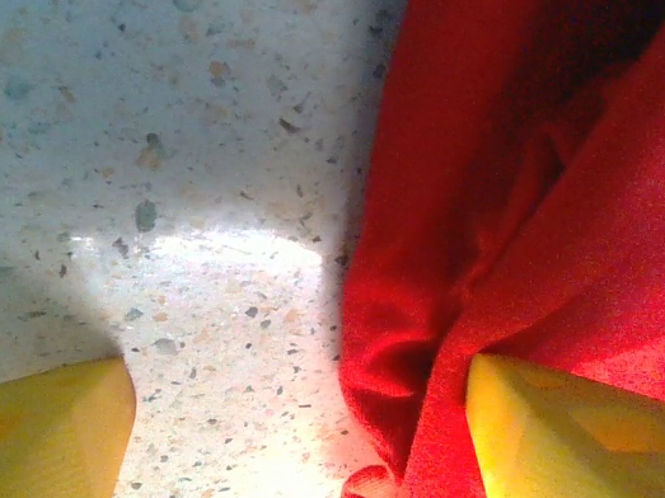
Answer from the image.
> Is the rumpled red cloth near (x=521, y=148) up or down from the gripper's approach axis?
up
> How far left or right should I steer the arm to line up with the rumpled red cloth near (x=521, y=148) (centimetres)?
right: 3.7 cm
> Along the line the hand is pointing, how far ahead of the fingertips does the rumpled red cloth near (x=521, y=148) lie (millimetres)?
around 11 mm
